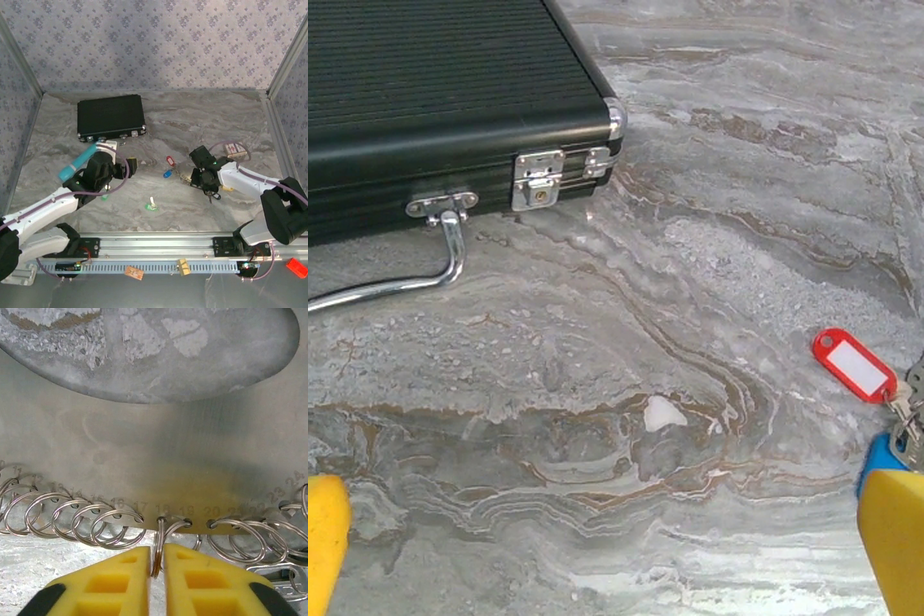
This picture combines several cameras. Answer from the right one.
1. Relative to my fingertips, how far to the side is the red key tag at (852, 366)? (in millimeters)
The left/right gap between the gripper fingers and the red key tag at (852, 366) measures 141mm right.
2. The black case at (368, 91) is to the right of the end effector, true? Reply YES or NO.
NO.
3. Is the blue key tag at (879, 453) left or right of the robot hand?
Measured against the claw, the blue key tag at (879, 453) lies right.
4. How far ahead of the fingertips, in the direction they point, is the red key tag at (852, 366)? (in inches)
In the gripper's forward direction, the gap from the tips to the red key tag at (852, 366) measures 6.8in.
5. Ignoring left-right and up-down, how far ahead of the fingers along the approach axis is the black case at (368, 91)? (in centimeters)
Along the tool axis, the black case at (368, 91) sits beyond the tool tip by 18.8cm.
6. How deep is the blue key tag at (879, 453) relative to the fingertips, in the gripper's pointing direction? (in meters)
The axial distance from the jaws to the blue key tag at (879, 453) is 0.135m.
